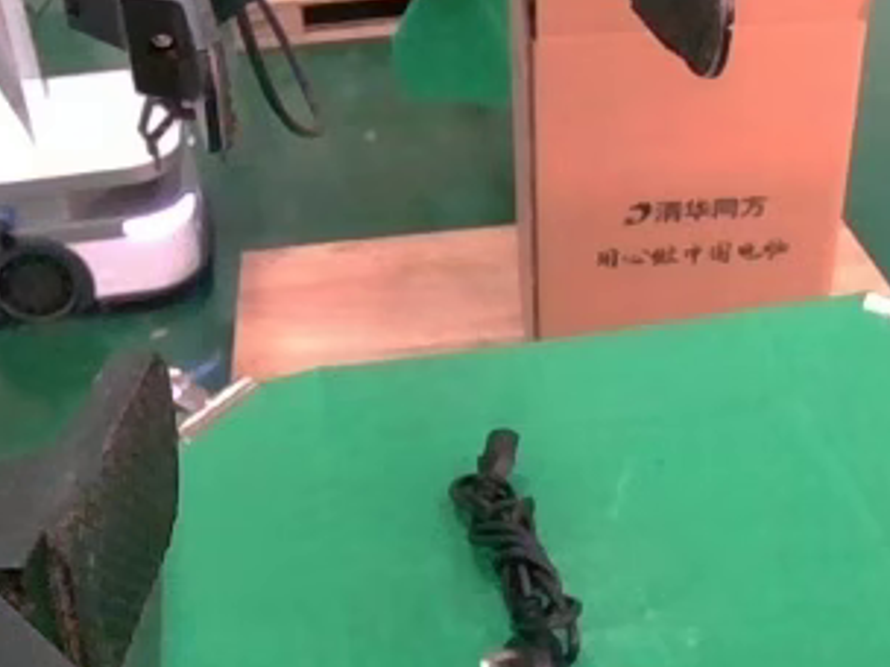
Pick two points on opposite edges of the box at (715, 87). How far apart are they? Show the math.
Actual span: about 41.7 cm
Edge pixels: (516, 87), (859, 87)
Apparent span = 859 - 516 = 343 px
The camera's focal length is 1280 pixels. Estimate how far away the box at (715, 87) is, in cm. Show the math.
Distance from the camera = focal length * actual span / apparent span = 1280 * 41.7 / 343 = 155.6 cm
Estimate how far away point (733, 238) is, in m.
1.669
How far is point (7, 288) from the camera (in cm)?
223.9
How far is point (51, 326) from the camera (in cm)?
234.2
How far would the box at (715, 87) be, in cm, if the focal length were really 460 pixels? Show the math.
Distance from the camera = focal length * actual span / apparent span = 460 * 41.7 / 343 = 55.9 cm
